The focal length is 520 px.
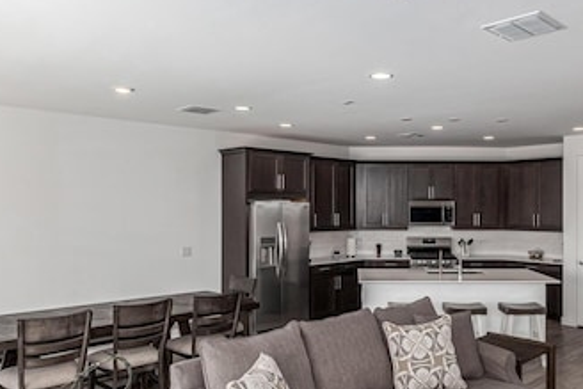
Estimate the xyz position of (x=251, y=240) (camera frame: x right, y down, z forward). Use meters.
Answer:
(-0.46, 0.58, 6.56)

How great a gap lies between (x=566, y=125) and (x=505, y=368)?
12.4ft

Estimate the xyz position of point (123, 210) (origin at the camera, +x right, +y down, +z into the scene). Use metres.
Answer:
(-1.88, 0.19, 6.25)

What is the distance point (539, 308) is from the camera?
199 inches

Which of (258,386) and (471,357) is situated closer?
(258,386)

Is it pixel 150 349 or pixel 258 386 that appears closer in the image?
pixel 258 386

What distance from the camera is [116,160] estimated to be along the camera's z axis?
6202 mm

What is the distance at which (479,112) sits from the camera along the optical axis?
527cm

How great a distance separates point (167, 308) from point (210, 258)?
2.46m

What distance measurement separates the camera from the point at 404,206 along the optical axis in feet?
27.1

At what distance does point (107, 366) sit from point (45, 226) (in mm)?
1972

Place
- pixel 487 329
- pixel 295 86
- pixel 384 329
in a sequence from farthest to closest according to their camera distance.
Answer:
pixel 487 329 > pixel 295 86 > pixel 384 329

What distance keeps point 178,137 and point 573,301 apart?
226 inches

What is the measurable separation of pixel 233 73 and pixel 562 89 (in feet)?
8.87

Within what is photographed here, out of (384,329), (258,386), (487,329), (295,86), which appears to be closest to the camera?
(258,386)

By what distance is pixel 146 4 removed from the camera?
266cm

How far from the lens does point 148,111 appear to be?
560 cm

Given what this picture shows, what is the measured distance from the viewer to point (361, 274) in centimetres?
552

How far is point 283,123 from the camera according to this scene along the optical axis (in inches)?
246

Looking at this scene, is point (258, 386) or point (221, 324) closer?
point (258, 386)

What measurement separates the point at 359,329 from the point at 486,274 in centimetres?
296

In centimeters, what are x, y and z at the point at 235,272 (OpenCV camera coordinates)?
(-67, 100, 671)

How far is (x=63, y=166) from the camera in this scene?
5.87 meters
